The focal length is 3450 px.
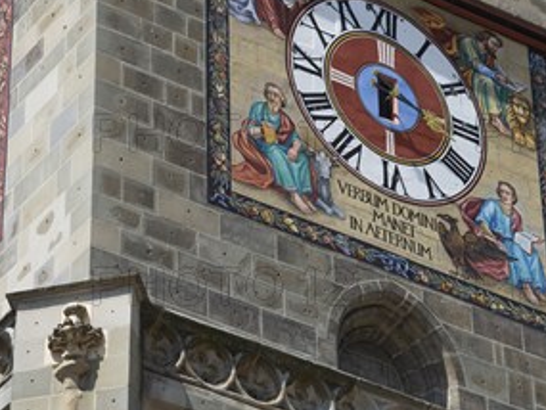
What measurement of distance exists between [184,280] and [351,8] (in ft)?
10.7

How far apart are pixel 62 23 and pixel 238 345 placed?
2.98 m

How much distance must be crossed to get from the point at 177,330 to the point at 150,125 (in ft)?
5.87

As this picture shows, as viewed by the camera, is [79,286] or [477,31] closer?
[79,286]

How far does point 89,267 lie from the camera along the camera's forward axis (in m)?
22.7

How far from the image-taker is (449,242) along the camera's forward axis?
81.3 feet

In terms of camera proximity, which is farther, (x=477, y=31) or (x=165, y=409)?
(x=477, y=31)

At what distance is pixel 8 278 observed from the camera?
77.6 ft

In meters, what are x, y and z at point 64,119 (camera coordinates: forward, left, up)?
(23.73, 1.44, 0.59)

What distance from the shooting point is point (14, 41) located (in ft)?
81.8

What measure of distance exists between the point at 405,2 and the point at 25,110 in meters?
3.23

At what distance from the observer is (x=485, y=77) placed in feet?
85.0

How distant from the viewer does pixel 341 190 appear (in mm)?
24421

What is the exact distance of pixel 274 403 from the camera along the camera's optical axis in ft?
74.6

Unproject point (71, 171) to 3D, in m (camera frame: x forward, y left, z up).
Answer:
(23.36, 1.36, 0.23)

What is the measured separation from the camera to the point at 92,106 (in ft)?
77.1

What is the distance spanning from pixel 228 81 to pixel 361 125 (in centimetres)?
114

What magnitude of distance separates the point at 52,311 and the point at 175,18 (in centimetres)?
305

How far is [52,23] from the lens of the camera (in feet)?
80.2

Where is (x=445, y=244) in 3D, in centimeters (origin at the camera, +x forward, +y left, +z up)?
(2475, -124, -28)
